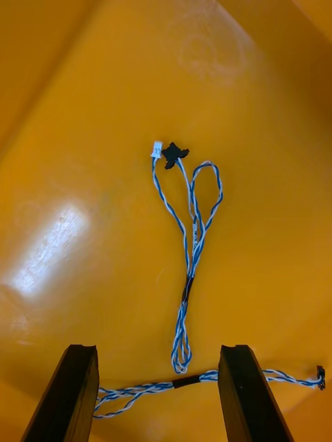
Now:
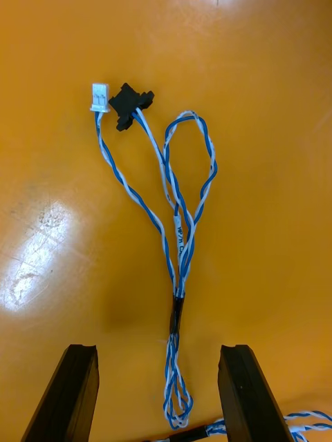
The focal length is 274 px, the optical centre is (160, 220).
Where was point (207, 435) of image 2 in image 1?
[199, 381]
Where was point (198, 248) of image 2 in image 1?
[206, 246]
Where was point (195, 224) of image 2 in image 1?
[206, 230]
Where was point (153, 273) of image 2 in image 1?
[175, 260]
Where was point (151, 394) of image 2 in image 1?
[163, 346]
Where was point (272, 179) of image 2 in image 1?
[257, 206]
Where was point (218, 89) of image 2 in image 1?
[228, 150]
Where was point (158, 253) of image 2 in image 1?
[180, 247]
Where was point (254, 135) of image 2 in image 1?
[247, 179]
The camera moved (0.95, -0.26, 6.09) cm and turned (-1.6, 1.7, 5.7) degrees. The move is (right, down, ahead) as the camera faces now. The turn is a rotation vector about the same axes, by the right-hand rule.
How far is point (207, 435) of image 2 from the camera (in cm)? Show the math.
In image 1: (199, 381)
Lens distortion: too large to triangulate
Depth ~ 13.6 cm
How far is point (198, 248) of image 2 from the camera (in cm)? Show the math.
In image 1: (206, 246)
Lens distortion: small
With the camera's turn undone = (206, 246) rotated by (1.6, -1.7, -5.7) degrees = (200, 234)
Shift in y = 234 - 248 = -14 px
Pixels from centre = 234 - 220 = 14 px
Depth = (focal length * move down - pixels from centre * move ahead) / shift = (274 * (-0.26) - 14 * 6.09) / (-14) = (-71.24 - 85.26) / (-14) = -156.5 / (-14) = 11.2 cm
